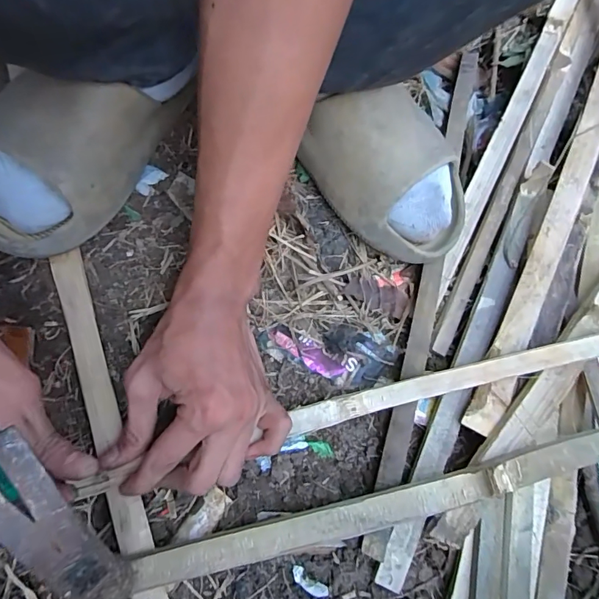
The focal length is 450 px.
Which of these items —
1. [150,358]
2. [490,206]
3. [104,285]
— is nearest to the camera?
[150,358]

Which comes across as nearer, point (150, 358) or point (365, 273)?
point (150, 358)

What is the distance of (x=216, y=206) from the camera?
0.874 feet

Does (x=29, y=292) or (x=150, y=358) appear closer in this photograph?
(x=150, y=358)

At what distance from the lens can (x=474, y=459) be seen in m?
0.312

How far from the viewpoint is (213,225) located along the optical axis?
10.71 inches

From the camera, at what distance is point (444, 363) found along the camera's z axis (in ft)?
1.197

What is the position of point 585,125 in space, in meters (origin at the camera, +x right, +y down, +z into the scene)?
(0.246, -0.150, 0.386)

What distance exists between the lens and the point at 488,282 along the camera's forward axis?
1.206 feet

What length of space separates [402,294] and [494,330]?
7.8cm

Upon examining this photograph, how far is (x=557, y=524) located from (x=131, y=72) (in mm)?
442

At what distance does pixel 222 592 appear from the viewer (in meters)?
0.294

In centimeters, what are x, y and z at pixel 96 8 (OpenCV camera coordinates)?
(-11.5, -16.5, 25.3)

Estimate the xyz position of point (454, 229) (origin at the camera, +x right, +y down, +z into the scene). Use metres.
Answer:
(0.126, -0.057, 0.365)

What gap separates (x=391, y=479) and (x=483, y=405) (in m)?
0.084

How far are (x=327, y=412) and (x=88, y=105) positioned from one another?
27.8 cm

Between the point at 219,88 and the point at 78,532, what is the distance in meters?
0.225

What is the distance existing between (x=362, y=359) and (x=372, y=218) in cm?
11.2

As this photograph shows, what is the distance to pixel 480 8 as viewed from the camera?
23.5 cm

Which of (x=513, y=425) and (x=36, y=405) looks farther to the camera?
(x=513, y=425)

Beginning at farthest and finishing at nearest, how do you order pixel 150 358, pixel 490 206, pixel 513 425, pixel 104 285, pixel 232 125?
pixel 490 206, pixel 104 285, pixel 513 425, pixel 150 358, pixel 232 125

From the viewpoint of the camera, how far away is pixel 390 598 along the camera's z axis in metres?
0.293

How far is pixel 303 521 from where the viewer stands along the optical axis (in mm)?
287
